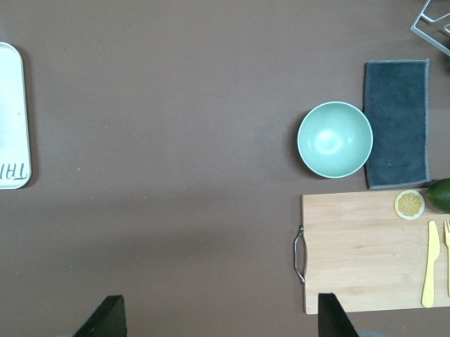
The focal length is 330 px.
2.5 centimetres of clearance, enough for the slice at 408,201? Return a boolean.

false

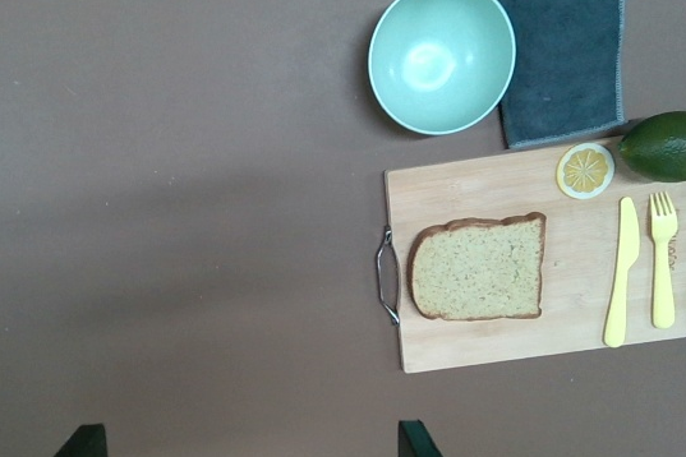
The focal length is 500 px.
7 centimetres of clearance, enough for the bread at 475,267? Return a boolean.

false

